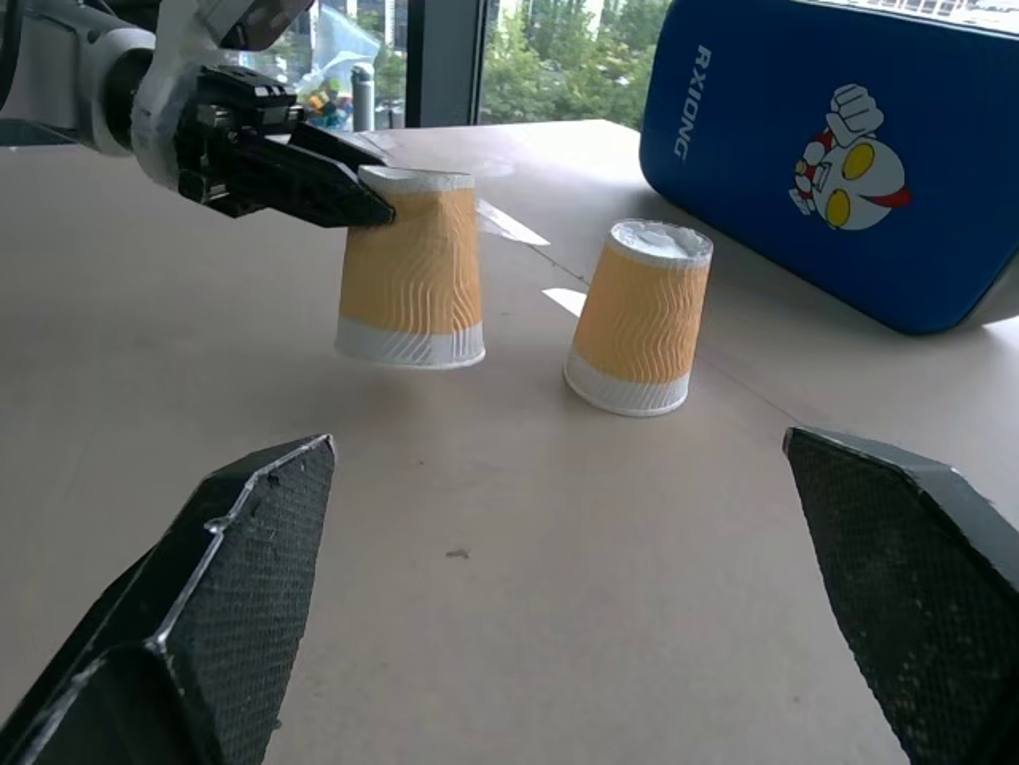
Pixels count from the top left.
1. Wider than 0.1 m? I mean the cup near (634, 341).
No.
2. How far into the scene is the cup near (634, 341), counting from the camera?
Close to 31.7 cm.
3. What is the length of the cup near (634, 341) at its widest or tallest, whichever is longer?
Probably 10.0 cm.
